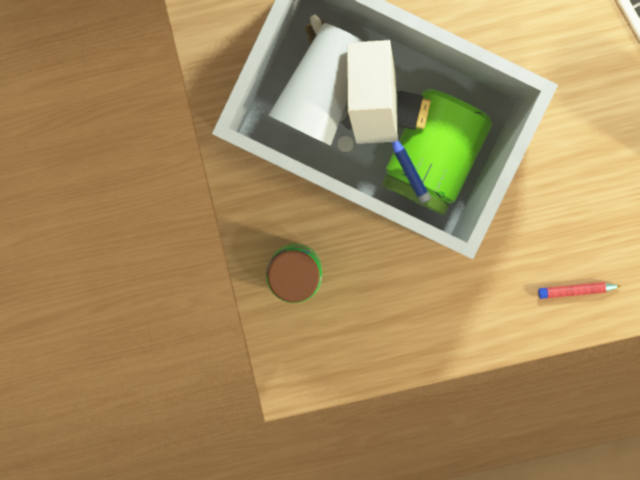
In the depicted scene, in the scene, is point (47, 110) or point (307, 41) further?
point (47, 110)

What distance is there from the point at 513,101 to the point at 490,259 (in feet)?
0.610

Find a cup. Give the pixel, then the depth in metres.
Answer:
(318, 86), 1.340 metres

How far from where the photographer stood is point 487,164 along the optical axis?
146.4cm

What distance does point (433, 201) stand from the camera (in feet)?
4.621

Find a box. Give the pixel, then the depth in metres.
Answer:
(372, 92), 1.304 metres

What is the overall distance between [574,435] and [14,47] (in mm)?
1298

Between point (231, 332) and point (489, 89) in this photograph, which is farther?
point (231, 332)

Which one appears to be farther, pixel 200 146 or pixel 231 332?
pixel 231 332

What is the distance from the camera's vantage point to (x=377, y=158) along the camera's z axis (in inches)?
58.44

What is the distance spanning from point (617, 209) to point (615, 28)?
0.210m

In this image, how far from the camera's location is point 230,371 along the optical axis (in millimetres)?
2439

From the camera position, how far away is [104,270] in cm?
242.9

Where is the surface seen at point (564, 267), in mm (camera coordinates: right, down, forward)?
(287, 32, 1494)

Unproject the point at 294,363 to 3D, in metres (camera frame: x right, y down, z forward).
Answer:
(-0.030, 0.145, 1.500)

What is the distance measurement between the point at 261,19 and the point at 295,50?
0.054 m

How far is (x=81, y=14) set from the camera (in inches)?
94.63

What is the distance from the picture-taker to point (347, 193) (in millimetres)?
1320

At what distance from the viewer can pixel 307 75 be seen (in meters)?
1.345
